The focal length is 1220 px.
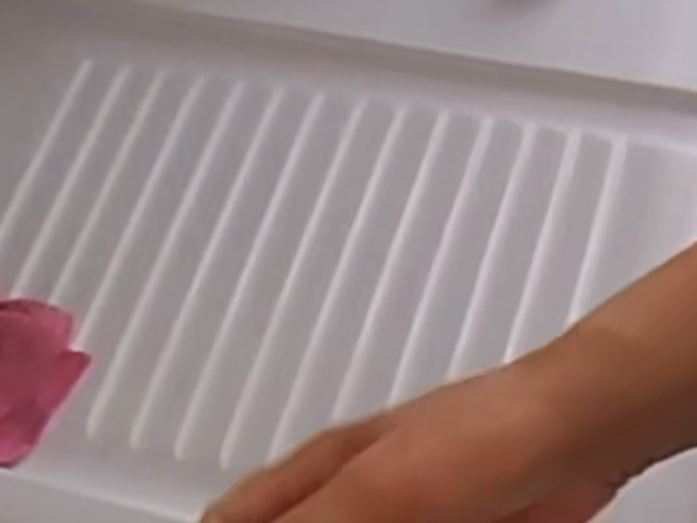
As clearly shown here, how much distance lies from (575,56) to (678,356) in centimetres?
38.0

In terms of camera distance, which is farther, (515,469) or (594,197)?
(594,197)

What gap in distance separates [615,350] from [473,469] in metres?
0.05

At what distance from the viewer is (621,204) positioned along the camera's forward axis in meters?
0.57

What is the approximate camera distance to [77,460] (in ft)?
1.79

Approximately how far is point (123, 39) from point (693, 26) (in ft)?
1.02

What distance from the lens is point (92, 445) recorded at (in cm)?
55.0

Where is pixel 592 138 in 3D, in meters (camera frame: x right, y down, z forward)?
(0.114, -0.057, 0.567)

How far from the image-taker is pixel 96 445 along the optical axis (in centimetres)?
55.0

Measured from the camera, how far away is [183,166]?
62.1 centimetres

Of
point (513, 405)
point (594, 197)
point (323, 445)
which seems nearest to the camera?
point (513, 405)

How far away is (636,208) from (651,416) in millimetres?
225

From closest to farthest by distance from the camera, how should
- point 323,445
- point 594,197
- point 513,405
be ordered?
1. point 513,405
2. point 323,445
3. point 594,197

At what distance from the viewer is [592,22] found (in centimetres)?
68.8

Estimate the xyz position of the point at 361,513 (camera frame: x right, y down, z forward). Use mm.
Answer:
(4, 73, 353)

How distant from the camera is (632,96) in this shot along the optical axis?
573 mm

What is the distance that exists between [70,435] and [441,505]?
248 millimetres

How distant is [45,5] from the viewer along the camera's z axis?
26.83 inches

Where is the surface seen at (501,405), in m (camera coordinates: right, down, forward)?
(0.045, 0.042, 0.352)

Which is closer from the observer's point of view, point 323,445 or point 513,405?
point 513,405

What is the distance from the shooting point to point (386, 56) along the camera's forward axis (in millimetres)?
619

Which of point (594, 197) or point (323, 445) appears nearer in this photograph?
point (323, 445)

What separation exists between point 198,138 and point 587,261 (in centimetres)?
19.9
